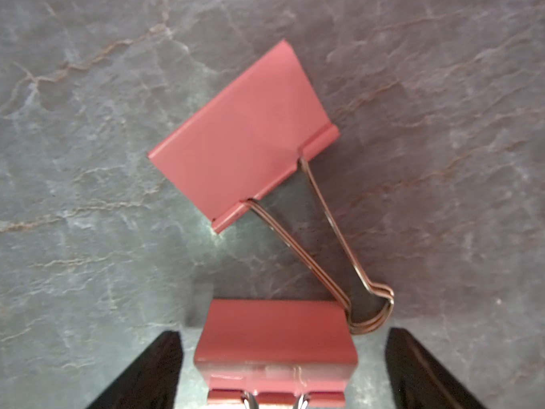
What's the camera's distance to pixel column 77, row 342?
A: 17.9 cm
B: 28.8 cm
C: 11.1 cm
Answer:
C
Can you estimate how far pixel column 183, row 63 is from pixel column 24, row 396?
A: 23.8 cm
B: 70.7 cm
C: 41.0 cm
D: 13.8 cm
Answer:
D
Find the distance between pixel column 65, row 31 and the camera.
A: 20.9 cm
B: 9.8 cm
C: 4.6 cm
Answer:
B
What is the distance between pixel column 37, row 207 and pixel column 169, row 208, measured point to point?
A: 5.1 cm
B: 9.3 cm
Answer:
A
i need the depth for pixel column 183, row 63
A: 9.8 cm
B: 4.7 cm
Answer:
A
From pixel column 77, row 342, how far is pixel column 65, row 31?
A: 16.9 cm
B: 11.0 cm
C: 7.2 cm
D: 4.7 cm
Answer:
B
